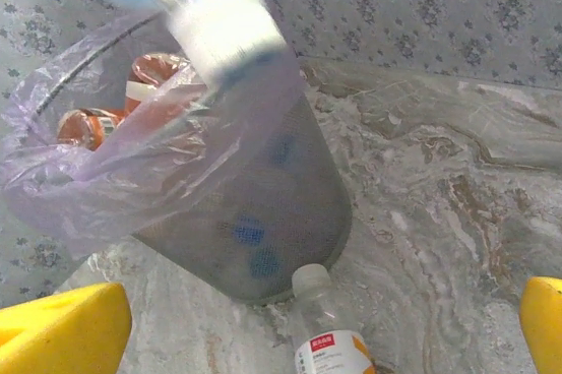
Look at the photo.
* **the bottle seen at (332,357) L-R distance from jaws (mm):** right 9
* **remaining TCP advance to the bottle seen at (332,357) (mm):** 157
* **vertical aim offset for the bottle seen at (332,357), gripper frame (mm):** down 228
